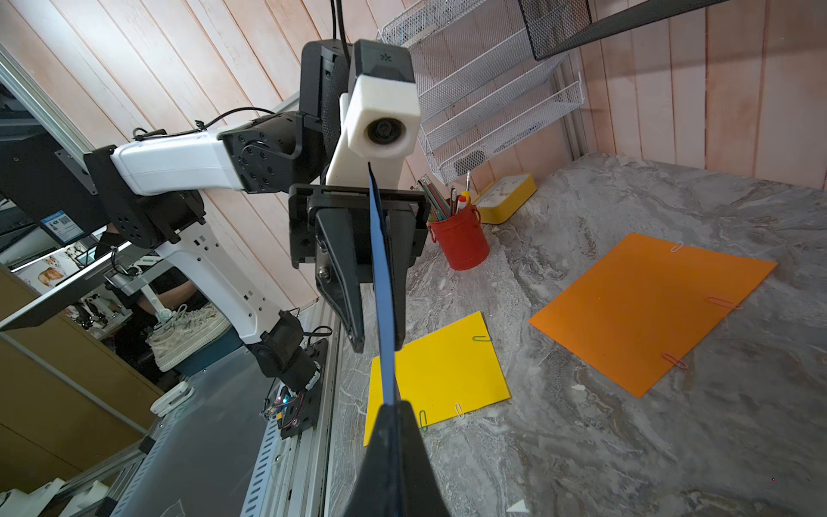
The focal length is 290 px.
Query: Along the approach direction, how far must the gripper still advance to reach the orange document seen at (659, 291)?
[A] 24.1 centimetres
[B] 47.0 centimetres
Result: [A] 24.1 centimetres
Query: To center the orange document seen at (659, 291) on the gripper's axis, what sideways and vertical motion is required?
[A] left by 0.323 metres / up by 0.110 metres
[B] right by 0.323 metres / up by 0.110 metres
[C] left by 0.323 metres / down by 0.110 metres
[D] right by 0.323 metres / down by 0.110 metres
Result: [D] right by 0.323 metres / down by 0.110 metres
